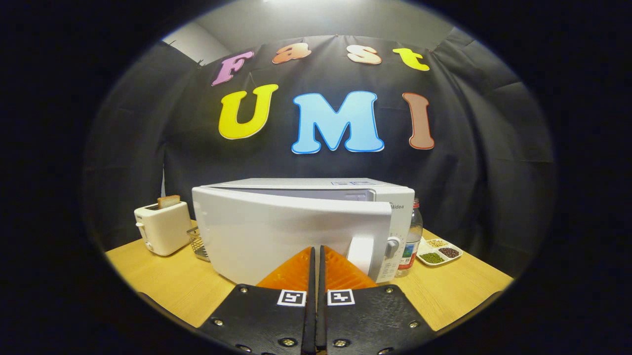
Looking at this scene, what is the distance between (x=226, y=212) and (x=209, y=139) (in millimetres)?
637

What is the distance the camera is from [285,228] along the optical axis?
0.517 feet

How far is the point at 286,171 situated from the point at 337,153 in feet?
0.676

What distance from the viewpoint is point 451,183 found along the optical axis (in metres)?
0.556

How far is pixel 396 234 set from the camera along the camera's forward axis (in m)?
0.232

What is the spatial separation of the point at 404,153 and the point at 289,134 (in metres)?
0.453

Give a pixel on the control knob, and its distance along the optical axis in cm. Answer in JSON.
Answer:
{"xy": [393, 244], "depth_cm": 22.9}

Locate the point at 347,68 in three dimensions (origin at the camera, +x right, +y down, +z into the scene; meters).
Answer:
(0.126, -0.611, 0.551)

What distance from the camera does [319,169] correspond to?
583 millimetres

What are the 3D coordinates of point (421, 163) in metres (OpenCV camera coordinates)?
(0.413, -0.094, 0.567)

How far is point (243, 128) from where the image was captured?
0.587 meters

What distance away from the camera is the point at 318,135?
1.874 ft

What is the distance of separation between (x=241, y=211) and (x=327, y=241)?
0.351ft

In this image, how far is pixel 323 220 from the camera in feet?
0.481

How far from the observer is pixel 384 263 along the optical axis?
24.1 cm

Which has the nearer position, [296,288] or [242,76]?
[296,288]

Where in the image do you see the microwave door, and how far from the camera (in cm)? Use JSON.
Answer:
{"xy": [291, 236], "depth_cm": 15.7}

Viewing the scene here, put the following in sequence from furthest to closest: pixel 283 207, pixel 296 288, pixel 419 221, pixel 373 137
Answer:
pixel 373 137 > pixel 419 221 > pixel 283 207 > pixel 296 288

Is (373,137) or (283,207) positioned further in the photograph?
(373,137)
